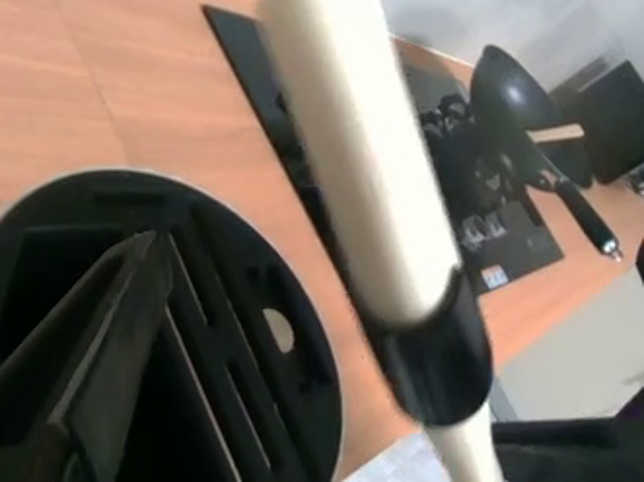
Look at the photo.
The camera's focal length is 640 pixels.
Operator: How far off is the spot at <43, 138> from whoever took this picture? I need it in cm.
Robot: 46.4
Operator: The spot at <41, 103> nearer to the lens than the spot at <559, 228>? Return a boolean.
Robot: True
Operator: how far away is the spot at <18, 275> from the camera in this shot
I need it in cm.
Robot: 17.9
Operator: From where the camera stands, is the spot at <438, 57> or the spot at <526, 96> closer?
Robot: spot at <526, 96>
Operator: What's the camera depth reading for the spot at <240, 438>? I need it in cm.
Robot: 20.0
